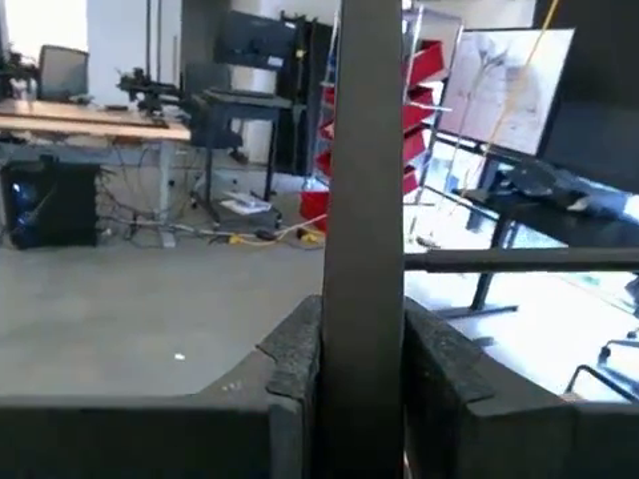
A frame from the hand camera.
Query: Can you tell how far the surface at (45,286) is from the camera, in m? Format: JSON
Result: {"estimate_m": 2.166}
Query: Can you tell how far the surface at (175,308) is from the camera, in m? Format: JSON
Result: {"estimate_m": 2.211}
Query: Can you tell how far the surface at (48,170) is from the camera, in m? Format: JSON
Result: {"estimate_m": 2.385}
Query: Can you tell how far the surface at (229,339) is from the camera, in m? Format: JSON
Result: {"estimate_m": 2.037}
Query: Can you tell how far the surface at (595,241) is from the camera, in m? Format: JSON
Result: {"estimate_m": 1.791}
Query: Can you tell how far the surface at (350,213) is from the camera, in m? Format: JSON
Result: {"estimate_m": 0.088}
